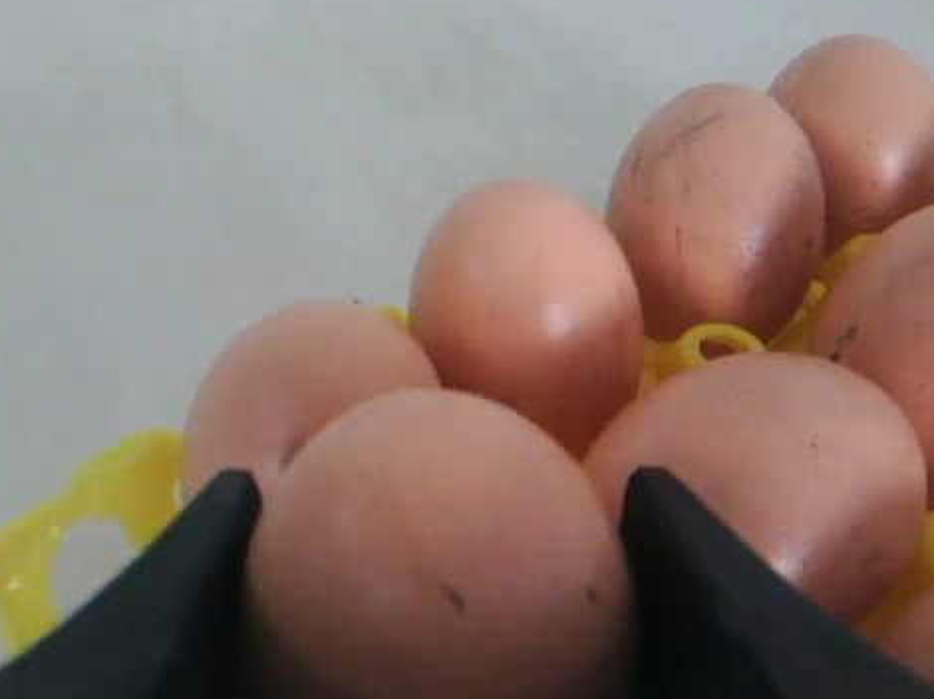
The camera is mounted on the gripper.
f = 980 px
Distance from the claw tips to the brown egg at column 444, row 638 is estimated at 0.032 meters.
